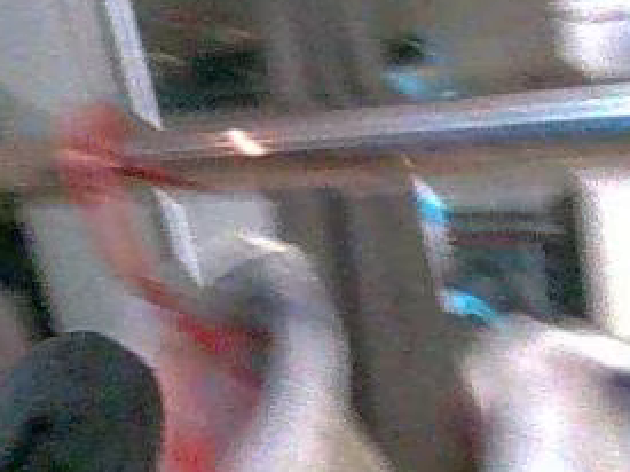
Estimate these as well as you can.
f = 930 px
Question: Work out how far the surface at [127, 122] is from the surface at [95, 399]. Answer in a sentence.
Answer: It's about 16.8 cm.

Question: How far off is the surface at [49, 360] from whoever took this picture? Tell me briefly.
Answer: Depth: 9.0 cm.

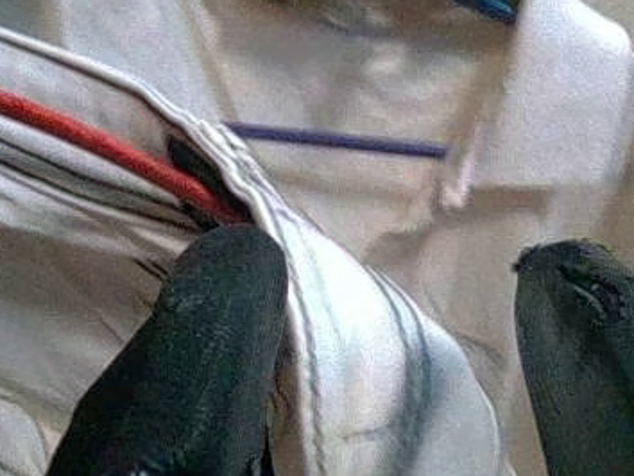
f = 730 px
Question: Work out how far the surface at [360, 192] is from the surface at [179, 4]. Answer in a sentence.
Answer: It's about 10.1 cm.

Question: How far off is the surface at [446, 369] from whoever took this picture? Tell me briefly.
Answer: Depth: 13.2 cm.

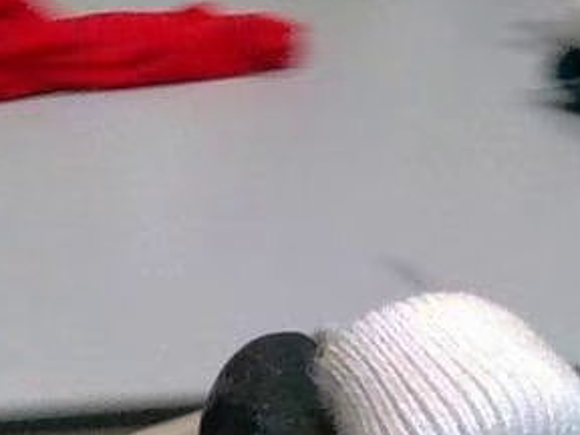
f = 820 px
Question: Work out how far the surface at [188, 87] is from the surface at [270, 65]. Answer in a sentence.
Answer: It's about 7.8 cm.

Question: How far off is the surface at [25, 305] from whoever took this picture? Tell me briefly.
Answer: Depth: 35.3 cm.

